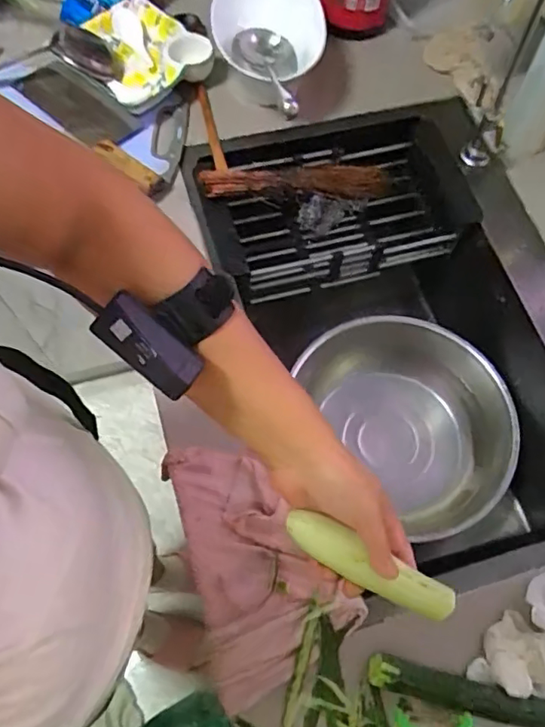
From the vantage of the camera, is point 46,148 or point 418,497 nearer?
point 46,148

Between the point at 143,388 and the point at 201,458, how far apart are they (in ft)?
2.978

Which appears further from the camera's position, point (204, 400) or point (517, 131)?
point (517, 131)

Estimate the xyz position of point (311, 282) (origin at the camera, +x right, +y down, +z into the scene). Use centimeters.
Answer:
(5.8, -10.8, 79.6)

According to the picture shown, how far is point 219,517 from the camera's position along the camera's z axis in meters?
0.559

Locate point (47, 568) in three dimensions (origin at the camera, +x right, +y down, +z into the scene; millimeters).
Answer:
(-132, 123, 312)

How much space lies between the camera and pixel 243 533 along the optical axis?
549mm

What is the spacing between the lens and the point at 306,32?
840mm

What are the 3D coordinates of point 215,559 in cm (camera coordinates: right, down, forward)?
(-5.8, 20.7, 54.3)

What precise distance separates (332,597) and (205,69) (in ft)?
2.415

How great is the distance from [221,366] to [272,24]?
70.3 cm

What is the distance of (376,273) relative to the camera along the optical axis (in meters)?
0.811

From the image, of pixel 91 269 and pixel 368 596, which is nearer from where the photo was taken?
pixel 91 269

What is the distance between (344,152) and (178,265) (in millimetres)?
553

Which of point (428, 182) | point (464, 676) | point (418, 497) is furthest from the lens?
point (428, 182)

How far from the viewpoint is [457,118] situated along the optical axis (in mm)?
880

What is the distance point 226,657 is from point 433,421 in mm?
466

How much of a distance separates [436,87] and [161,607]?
1.163 m

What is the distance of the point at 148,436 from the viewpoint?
4.633 ft

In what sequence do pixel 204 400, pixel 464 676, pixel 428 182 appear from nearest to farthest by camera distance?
pixel 204 400
pixel 464 676
pixel 428 182

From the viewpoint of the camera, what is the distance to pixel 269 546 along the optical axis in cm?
54.0

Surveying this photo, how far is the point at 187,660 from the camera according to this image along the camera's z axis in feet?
3.631

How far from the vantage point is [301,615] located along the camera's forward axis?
0.513 metres
